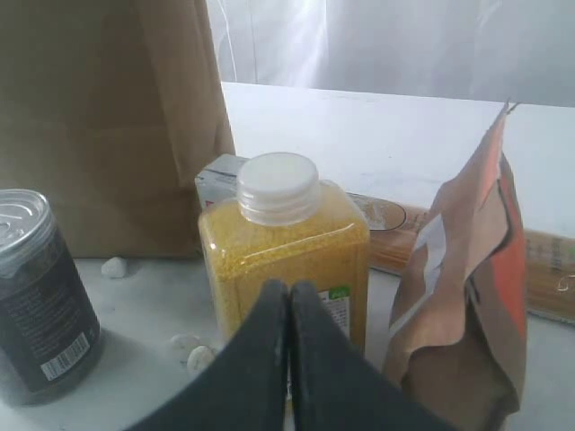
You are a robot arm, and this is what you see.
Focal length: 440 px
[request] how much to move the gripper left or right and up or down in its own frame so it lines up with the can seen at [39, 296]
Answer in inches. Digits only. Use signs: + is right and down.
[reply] (-5.6, 3.0)
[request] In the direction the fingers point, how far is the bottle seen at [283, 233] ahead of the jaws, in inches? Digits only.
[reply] 3.6
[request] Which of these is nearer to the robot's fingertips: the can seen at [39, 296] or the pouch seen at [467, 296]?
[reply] pouch
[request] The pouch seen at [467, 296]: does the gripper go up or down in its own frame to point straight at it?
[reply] down
